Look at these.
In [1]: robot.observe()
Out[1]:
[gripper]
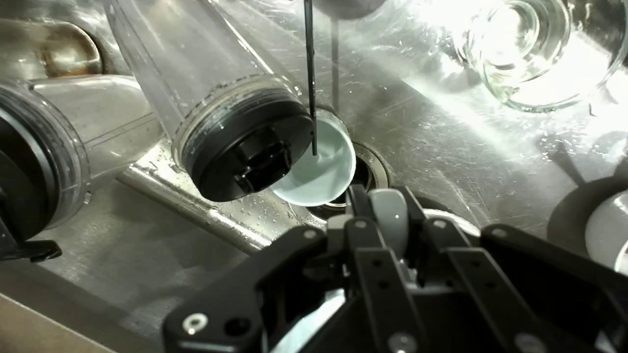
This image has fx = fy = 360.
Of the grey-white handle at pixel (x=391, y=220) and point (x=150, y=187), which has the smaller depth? The grey-white handle at pixel (x=391, y=220)
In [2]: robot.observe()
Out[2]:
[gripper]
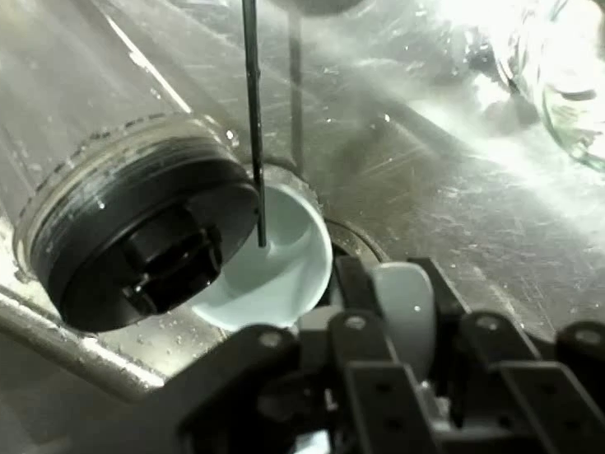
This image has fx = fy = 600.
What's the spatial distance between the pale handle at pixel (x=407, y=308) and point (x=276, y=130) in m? 0.240m
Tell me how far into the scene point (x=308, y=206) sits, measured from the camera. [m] 0.306m
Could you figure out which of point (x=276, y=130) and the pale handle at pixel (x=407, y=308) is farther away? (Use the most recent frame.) Point (x=276, y=130)
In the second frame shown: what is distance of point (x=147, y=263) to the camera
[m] 0.216m
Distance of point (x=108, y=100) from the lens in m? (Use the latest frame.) 0.236m
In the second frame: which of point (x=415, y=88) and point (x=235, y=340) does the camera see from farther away Point (x=415, y=88)
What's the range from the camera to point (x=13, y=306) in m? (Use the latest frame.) 0.397m
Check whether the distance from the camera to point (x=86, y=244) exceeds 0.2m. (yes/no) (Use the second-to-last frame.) Yes
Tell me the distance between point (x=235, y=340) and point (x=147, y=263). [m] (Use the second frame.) 0.105m
